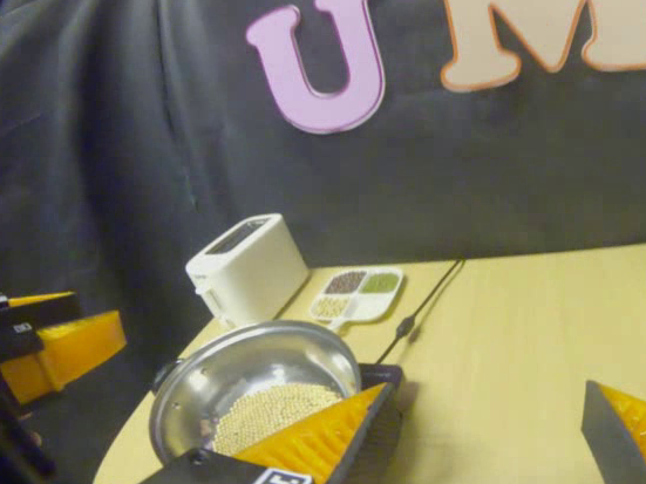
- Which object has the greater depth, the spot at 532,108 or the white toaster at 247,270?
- It's the white toaster at 247,270.
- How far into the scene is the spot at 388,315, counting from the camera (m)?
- I'd estimate 0.584 meters.
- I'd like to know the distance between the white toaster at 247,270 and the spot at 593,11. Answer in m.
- Just about 0.687 meters.
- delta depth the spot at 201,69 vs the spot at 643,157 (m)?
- Approximately 0.282 meters.
